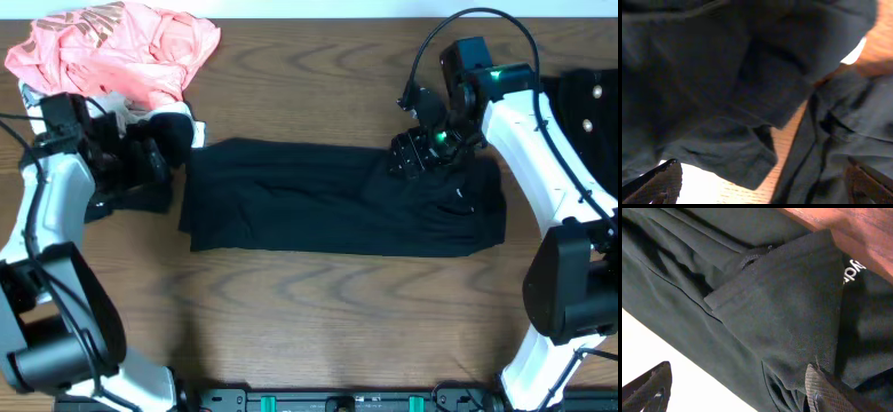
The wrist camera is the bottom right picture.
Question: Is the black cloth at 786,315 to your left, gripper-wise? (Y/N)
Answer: N

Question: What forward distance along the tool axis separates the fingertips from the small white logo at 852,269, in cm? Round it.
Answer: 8 centimetres

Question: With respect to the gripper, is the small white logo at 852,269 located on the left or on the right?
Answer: right

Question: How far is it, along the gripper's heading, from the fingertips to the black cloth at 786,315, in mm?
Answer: 61 millimetres

